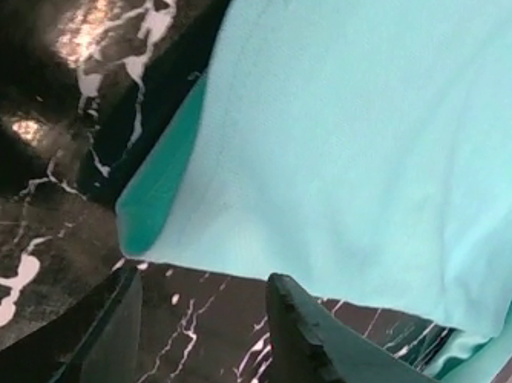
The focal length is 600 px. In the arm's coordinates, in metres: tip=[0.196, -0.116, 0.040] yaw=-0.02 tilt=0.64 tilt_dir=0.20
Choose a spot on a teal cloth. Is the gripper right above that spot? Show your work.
Teal cloth: at (442, 117)
Spot straight below the gripper: (167, 246)
Gap right in the image ≈ 0.142 m
Gap up in the image ≈ -0.021 m, ignoring height (the point only appears above the landing spot because of the viewpoint)
Image right, in the arm's axes = (cos(yaw), sin(yaw)) = (cos(-0.02), sin(-0.02)) = (1.000, -0.020)
Image up, in the arm's axes = (-sin(yaw), cos(yaw)) = (0.020, 1.000)
Move = gap right · image right + gap up · image up = 0.142 · (1.000, -0.020) + (-0.021) · (0.020, 1.000) = (0.142, -0.024) m
Target = tip + move = (0.196, -0.116) + (0.142, -0.024) = (0.338, -0.140) m
Length of the move = √(0.142² + (-0.024)²) = 0.144 m
Lined up (within 0.02 m)? 0.144 ≥ 0.02, so no
